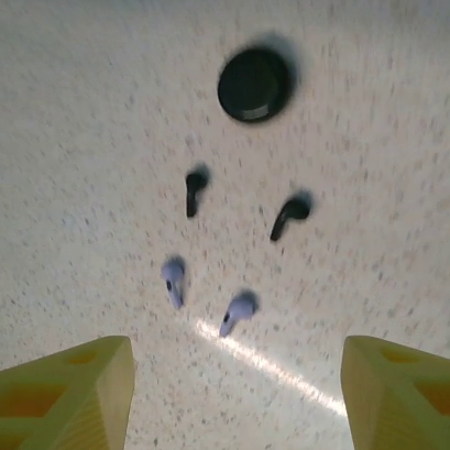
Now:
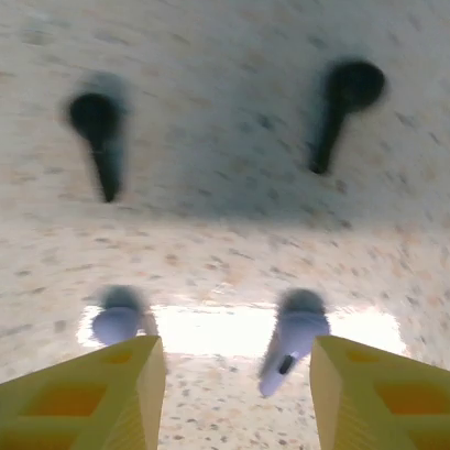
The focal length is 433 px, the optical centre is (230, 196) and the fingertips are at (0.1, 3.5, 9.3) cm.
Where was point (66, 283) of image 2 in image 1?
[162, 245]
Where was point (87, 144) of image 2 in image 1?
[188, 191]
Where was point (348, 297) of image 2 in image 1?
[270, 304]
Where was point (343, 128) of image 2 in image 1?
[284, 224]
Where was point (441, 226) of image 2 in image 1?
[320, 289]
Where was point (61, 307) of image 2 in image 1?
[155, 255]
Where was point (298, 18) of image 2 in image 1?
[287, 171]
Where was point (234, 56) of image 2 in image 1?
[258, 178]
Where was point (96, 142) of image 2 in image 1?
[192, 192]
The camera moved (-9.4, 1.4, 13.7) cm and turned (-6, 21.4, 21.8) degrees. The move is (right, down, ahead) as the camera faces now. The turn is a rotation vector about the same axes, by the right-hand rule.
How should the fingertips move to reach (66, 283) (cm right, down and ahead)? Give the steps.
Same point in image 1: (162, 245)
Lens distortion: small
Without the rotation = (162, 245) rotated by (6, -21.4, -21.8) degrees = (1, 261)
Shift in x = 1 − 66 = -65 px
Pixels from centre = 1 − 230 = -229 px
Depth = (focal length × move right − pixels from centre × move ahead) ÷ shift = (433 × (-9.4) − (-229) × 13.7) ÷ (-65) = (-4070.2 − (-3137.3)) ÷ (-65) = -932.9 ÷ (-65) = 14.4 cm
Right of the camera = (x − centre x) × depth ÷ focal length = (66 − 230) × 14.4 ÷ 433 = -5.5 cm
Down from the camera = (y − centre y) × depth ÷ focal length = (283 − 196) × 14.4 ÷ 433 = 2.9 cm
From the fingertips = (right, down, depth) − fingertips = (-5.5, 2.9, 14.4) − (0.1, 3.5, 9.3) = (-5.6, -0.6, 5.1) cm
Would closing now pinch that exact spot? no
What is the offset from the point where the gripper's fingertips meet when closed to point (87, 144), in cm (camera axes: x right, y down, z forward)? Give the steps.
Same point in image 1: (188, 191)
Lens distortion: small
Without the rotation = (188, 191) rotated by (6, -21.4, -21.8) degrees = (6, 194)
Shift in x = 6 − 87 = -81 px
Pixels from centre = 6 − 230 = -224 px
Depth = (focal length × move right − pixels from centre × move ahead) ÷ shift = (433 × (-9.4) − (-224) × 13.7) ÷ (-81) = (-4070.2 − (-3068.8)) ÷ (-81) = -1001.4 ÷ (-81) = 12.4 cm
Right of the camera = (x − centre x) × depth ÷ focal length = (87 − 230) × 12.4 ÷ 433 = -4.1 cm
Down from the camera = (y − centre y) × depth ÷ focal length = (144 − 196) × 12.4 ÷ 433 = -1.5 cm
From the fingertips = (right, down, depth) − fingertips = (-4.1, -1.5, 12.4) − (0.1, 3.5, 9.3) = (-4.2, -5.0, 3.1) cm
Would closing now pinch that exact spot? no
